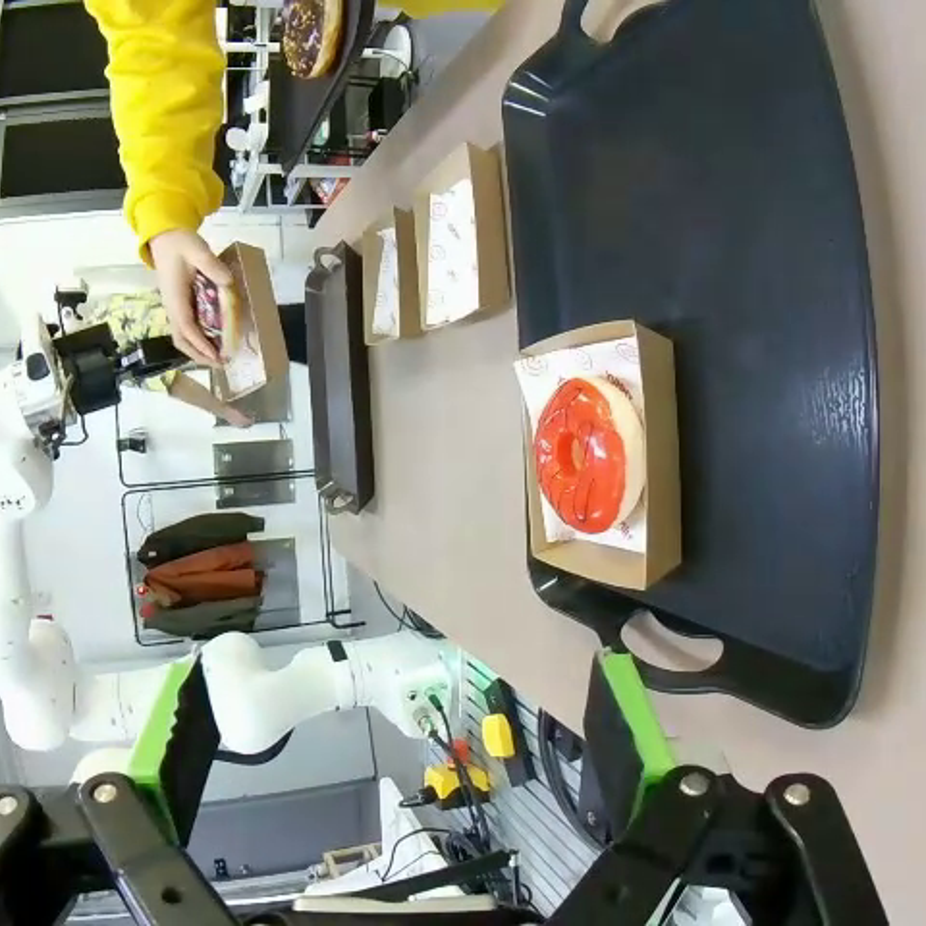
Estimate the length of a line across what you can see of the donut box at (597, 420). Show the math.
Real size ≈ 14.9 cm
Opposite edges: (592, 326), (608, 582)
Size in pixels = √((608 − 592)² + (582 − 326)²) = 256 px
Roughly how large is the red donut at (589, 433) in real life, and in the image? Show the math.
Real size ≈ 9.1 cm
Opposite edges: (589, 379), (589, 533)
Size in pixels = 533 − 379 = 154 px
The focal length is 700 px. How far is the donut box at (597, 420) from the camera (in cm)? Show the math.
Depth = focal length × real size / size in pixels = 700 × 14.9 / 256 = 40.7 cm
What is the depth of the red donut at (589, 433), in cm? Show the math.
Depth = focal length × real size / size in pixels = 700 × 9.1 / 154 = 41.4 cm
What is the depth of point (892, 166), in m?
0.212
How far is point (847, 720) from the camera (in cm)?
26.0
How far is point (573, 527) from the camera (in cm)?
41.6
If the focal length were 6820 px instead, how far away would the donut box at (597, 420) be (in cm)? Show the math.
Depth = focal length × real size / size in pixels = 6820 × 14.9 / 256 = 396.9 cm
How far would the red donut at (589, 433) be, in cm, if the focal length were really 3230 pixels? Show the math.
Depth = focal length × real size / size in pixels = 3230 × 9.1 / 154 = 190.9 cm
